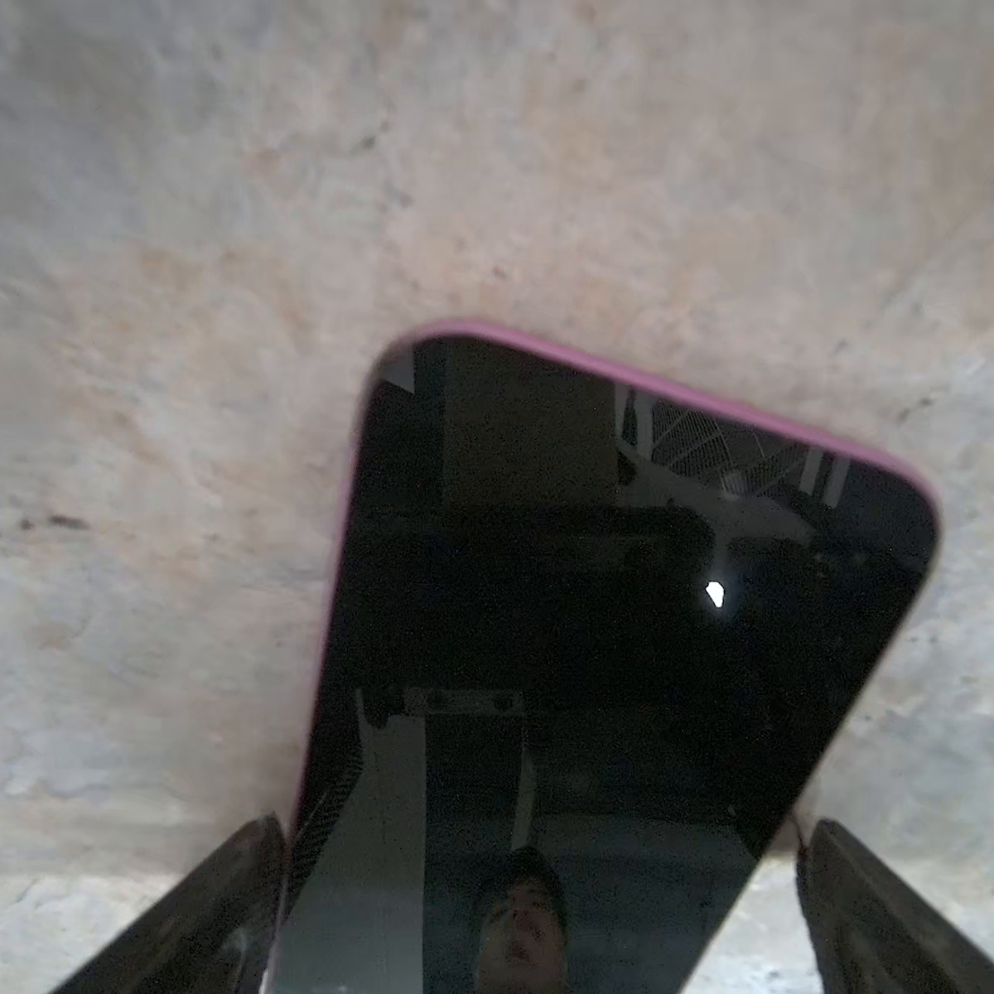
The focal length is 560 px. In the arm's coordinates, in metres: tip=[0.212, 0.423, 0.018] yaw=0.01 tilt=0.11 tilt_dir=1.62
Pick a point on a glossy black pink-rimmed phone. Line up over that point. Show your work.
Glossy black pink-rimmed phone: at (623, 602)
Going straight down, the gripper lands at: (523, 841)
Gap right in the image ~ 0.014 m
Gap up in the image ~ 0.043 m
Image right, in the arm's axes = (cos(yaw), sin(yaw)) = (cos(0.01), sin(0.01)) = (1.000, 0.010)
Image up, in the arm's axes = (-sin(yaw), cos(yaw)) = (-0.010, 1.000)
Move = gap right * image right + gap up * image up = 0.014 * (1.000, 0.010) + 0.043 * (-0.010, 1.000) = (0.014, 0.043) m
New position = tip + move = (0.212, 0.423) + (0.014, 0.043) = (0.226, 0.466) m
Length of the move = sqrt(0.014**2 + 0.043**2) = 0.045 m
Lined up to begin with (within 0.02 m)? 0.045 >= 0.02, so no
